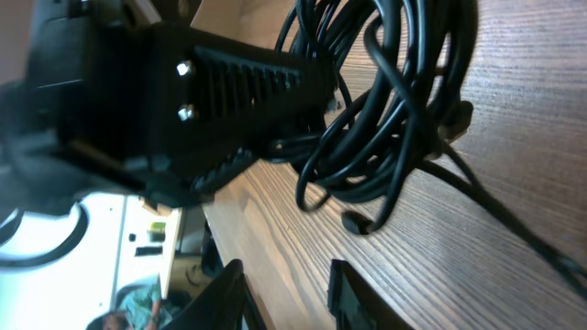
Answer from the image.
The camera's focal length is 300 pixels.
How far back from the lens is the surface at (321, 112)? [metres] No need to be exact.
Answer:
0.13 metres.
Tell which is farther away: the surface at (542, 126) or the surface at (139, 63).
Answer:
The surface at (542, 126) is deeper.
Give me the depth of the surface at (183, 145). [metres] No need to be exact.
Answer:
It's about 0.11 metres away.
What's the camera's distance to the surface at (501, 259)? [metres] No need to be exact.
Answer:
Roughly 0.16 metres from the viewpoint.
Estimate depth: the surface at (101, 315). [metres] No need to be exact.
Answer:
About 2.19 metres from the camera.
